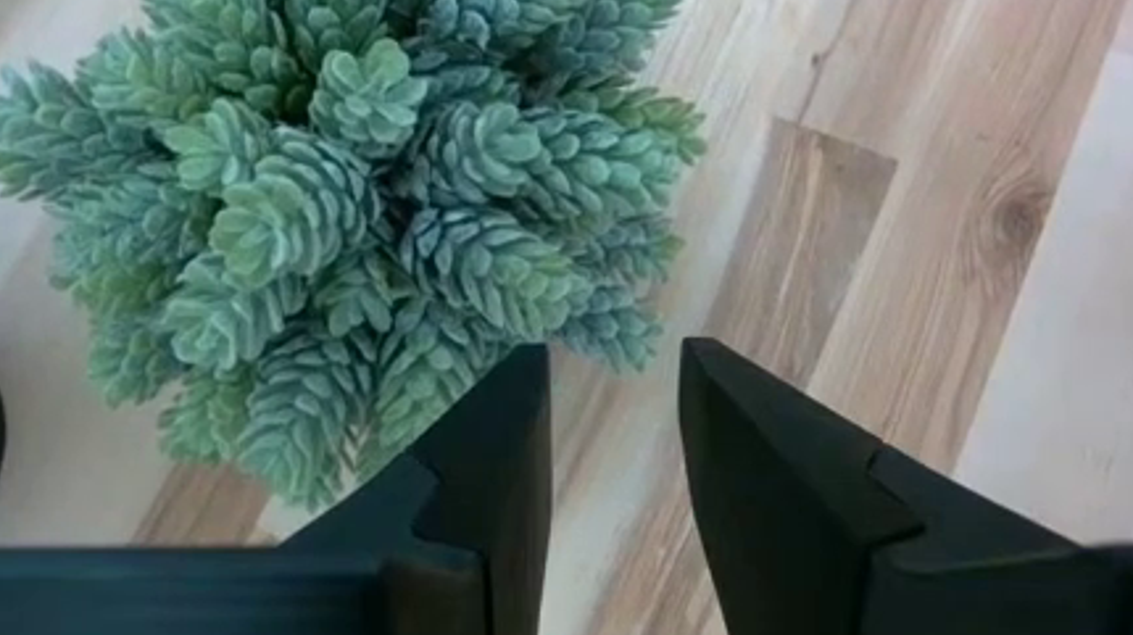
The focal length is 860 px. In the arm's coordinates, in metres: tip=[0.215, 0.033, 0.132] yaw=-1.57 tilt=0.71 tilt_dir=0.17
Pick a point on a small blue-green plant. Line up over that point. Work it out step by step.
Small blue-green plant: pixel (351, 180)
Going straight down, the gripper lands at: (644, 469)
Offset right in the picture ≈ -0.045 m
Offset up in the picture ≈ 0.039 m
Picture right, in the arm's axes = (cos(yaw), sin(yaw)) = (cos(-1.57), sin(-1.57)) = (0.001, -1.000)
Picture up, in the arm's axes = (-sin(yaw), cos(yaw)) = (1.000, 0.001)
Move = offset right · picture right + offset up · picture up = -0.045 · (0.001, -1.000) + 0.039 · (1.000, 0.001) = (0.039, 0.045) m
New position = tip + move = (0.215, 0.033) + (0.039, 0.045) = (0.254, 0.078) m
Distance to move = √(0.039² + 0.045²) = 0.060 m
Lined up before moving (within 0.02 m)? 0.060 ≥ 0.02, so no
